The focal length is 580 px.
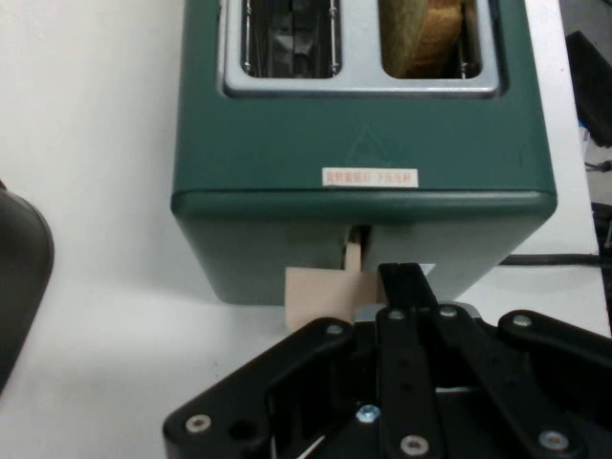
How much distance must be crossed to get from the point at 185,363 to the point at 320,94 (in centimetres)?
18.2

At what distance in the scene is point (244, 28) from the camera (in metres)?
0.200

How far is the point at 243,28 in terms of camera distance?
0.653ft

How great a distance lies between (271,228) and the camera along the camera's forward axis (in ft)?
0.615

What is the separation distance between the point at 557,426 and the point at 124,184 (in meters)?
0.297

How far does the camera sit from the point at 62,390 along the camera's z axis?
305mm

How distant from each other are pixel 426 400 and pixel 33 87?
1.143 ft

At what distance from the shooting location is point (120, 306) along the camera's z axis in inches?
12.63

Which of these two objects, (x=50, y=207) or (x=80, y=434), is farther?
(x=50, y=207)

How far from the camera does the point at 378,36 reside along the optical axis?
0.197 m

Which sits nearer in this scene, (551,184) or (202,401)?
(202,401)

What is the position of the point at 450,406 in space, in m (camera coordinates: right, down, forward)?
(0.028, 0.035, 0.114)

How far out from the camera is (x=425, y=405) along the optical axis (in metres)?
0.104

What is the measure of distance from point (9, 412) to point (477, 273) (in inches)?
9.65

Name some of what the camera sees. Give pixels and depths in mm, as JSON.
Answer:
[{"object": "flat beige lever", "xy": [326, 299], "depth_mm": 218}]

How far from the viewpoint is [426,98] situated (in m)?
0.190

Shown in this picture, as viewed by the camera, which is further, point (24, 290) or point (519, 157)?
point (24, 290)

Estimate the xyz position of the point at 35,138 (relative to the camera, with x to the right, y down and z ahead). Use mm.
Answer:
(-165, -55, 356)
